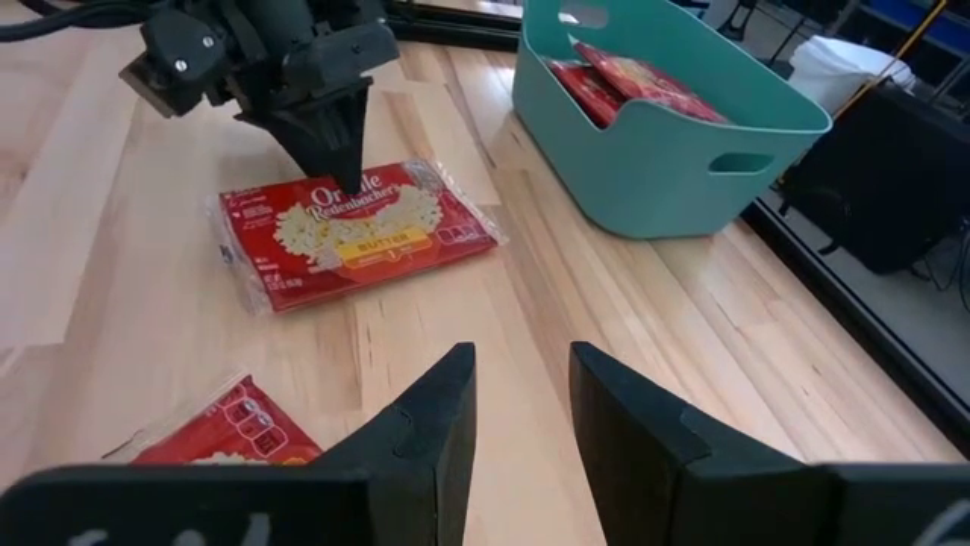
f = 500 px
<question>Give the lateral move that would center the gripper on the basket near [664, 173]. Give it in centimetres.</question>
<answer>Right by 12.0 cm</answer>
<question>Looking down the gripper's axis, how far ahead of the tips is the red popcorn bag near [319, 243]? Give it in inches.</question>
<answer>7.8 in</answer>
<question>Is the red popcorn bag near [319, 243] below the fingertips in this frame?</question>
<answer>Nope</answer>
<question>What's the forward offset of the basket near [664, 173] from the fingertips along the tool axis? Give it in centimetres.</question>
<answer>26.2 cm</answer>
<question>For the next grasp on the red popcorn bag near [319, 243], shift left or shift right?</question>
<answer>Left</answer>
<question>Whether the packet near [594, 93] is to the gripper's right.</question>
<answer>Yep</answer>
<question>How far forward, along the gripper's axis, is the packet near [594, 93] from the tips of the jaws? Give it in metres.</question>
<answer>0.370 m</answer>
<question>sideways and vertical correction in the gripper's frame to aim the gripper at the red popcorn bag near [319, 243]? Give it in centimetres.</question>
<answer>Left by 11.2 cm, down by 3.3 cm</answer>
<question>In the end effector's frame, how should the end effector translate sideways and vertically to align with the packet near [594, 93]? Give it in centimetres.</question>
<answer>Right by 8.9 cm, up by 5.4 cm</answer>
